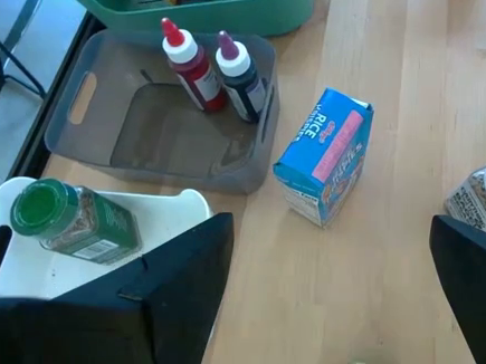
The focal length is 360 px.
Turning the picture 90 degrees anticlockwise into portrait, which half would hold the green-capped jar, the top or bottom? bottom
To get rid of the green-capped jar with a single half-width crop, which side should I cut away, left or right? left
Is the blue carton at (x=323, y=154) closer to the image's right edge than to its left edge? yes
